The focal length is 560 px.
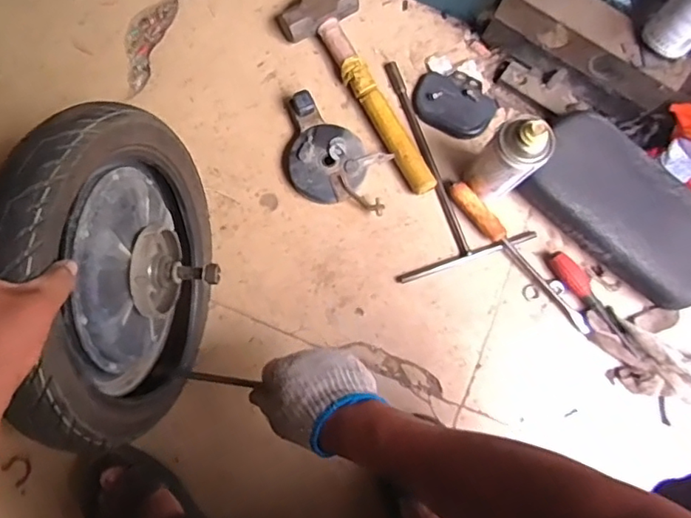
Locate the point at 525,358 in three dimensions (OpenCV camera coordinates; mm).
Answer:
(242, 135, 794)

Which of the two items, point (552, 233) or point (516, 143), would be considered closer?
point (516, 143)

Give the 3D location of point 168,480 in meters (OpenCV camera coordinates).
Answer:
(-0.224, 0.278, 0.683)

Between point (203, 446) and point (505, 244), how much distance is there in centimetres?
49.7

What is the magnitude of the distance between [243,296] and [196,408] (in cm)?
16.7

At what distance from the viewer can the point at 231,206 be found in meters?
0.778

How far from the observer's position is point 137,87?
31.65 inches

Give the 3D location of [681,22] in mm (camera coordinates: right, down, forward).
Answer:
(388, -277, 698)

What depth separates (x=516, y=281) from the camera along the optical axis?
0.801 metres

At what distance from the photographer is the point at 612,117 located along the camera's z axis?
2.761 ft

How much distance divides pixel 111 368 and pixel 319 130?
0.425 metres

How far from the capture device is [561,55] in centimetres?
79.2

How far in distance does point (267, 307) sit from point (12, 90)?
504 millimetres

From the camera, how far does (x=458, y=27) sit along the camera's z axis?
86.3 cm

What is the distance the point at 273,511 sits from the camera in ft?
2.528

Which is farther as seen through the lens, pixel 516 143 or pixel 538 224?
pixel 538 224

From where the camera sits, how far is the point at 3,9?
0.809 metres

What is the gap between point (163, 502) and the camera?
634 mm

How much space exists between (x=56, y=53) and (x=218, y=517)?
0.712 metres

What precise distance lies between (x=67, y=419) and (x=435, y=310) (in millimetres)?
489
